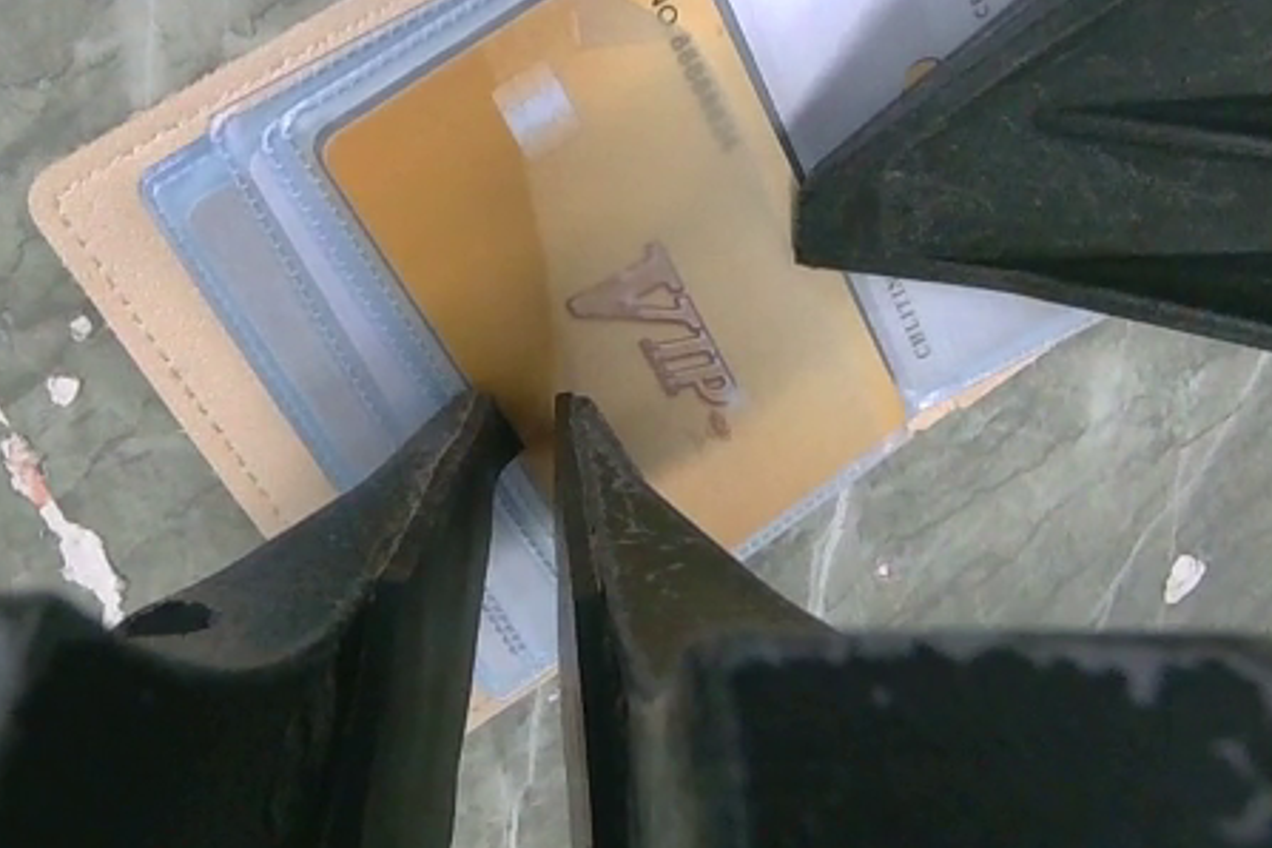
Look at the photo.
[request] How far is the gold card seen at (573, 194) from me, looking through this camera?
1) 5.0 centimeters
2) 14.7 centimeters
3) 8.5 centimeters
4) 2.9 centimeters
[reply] 2
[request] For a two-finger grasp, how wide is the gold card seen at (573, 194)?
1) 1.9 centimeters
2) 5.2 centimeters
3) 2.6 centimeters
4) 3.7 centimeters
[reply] 2
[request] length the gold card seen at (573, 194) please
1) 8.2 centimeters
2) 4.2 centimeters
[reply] 1
